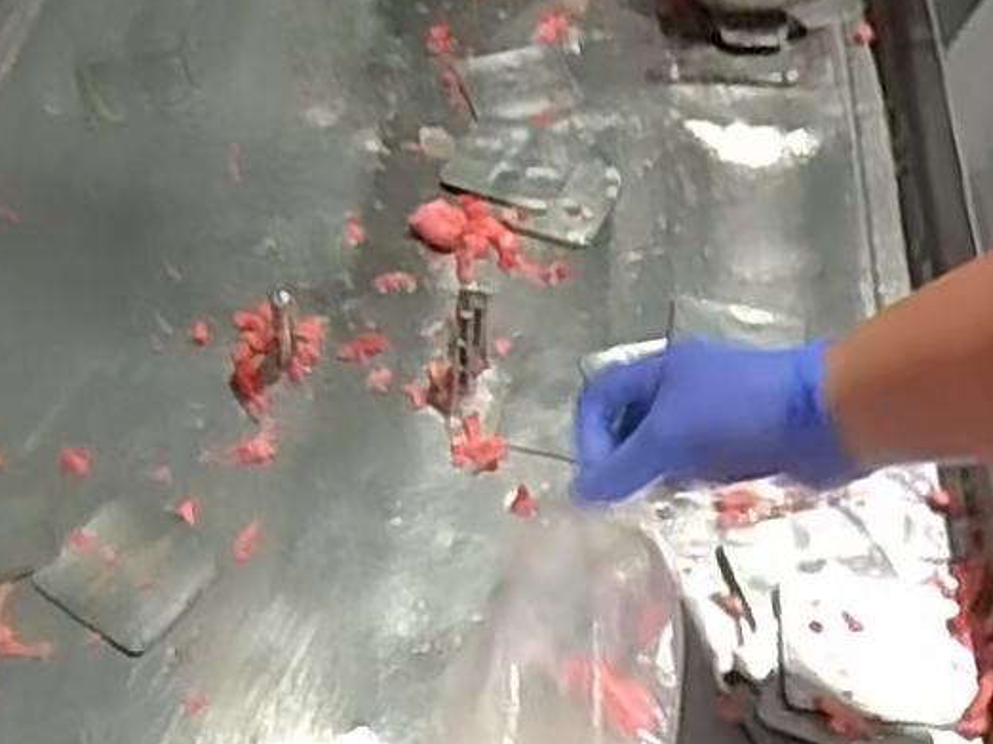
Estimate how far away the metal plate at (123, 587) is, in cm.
70.7
